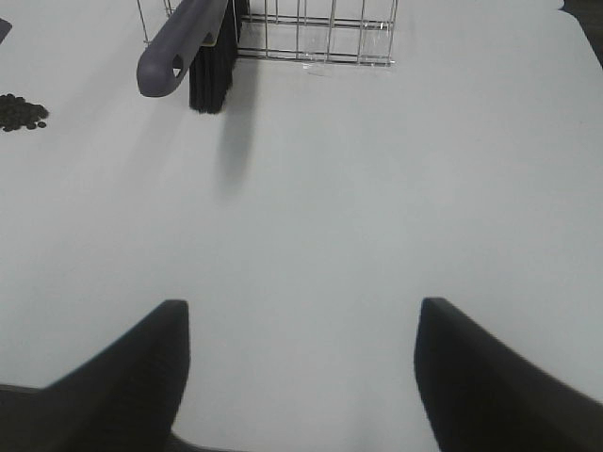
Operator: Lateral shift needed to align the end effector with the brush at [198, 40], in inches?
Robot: left: 3.1 inches
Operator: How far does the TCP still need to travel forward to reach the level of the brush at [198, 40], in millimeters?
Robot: 318 millimeters
